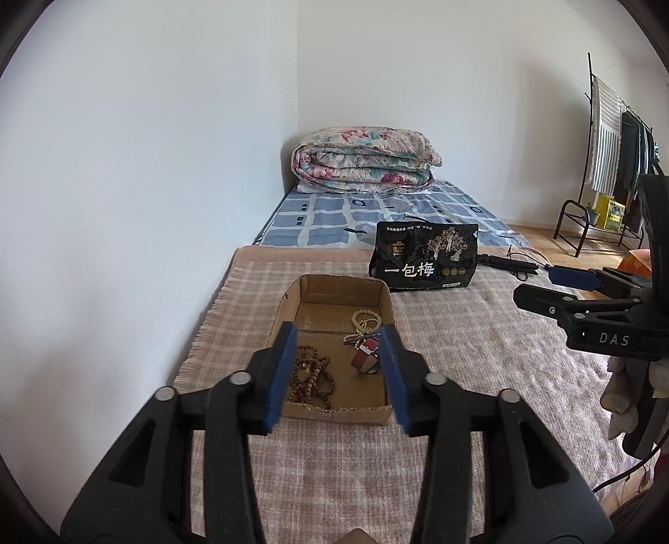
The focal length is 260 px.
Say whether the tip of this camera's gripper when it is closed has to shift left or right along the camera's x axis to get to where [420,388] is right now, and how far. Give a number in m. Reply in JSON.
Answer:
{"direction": "right", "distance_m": 0.027}

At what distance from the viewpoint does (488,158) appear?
5.093 feet

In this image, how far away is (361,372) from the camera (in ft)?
1.121

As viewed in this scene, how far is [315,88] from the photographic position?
1.360 metres

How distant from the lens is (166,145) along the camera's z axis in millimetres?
317

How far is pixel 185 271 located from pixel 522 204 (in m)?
2.319

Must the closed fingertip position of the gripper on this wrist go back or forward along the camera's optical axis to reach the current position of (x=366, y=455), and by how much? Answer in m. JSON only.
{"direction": "forward", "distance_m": 0.121}

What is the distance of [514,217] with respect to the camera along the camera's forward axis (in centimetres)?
178.1

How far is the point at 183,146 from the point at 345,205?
2.536 ft

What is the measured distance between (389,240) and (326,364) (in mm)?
268

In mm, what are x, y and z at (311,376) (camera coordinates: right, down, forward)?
(-33, 154, 329)

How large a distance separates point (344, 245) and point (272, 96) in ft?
2.309

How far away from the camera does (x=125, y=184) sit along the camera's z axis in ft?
0.794

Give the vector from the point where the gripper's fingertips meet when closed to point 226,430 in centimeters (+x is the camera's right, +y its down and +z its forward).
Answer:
(-3.0, 1.1, -7.5)

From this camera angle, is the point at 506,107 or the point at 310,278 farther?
the point at 506,107

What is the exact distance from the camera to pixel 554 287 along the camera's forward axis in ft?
1.713

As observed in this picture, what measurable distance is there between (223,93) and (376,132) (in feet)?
2.704

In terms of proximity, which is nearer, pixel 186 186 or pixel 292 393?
pixel 292 393

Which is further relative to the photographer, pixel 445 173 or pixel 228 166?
pixel 445 173

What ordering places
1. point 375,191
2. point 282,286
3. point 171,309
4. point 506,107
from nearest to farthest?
point 171,309 → point 282,286 → point 375,191 → point 506,107

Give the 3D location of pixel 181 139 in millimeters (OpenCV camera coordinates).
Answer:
(-272, -220, 357)

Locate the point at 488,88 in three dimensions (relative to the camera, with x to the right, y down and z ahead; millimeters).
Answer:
(1093, -1260, 1277)

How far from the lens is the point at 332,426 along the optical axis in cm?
29.0

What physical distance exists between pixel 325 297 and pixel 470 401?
435mm

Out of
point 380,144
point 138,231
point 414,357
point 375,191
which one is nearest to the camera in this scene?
point 414,357

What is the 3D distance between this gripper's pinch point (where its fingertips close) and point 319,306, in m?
0.363

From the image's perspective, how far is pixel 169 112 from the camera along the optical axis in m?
0.303
